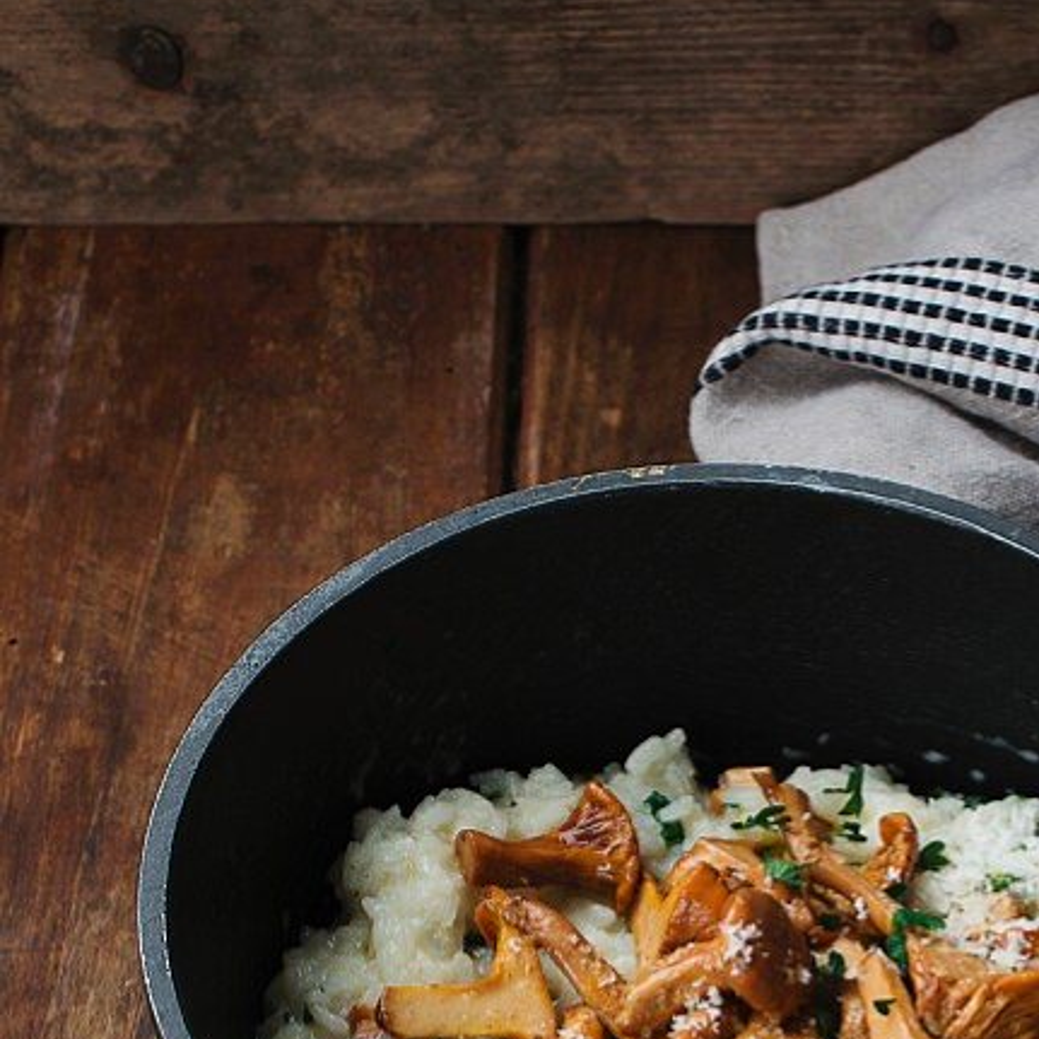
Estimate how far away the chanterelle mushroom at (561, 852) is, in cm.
108.6
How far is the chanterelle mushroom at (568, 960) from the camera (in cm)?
106.6
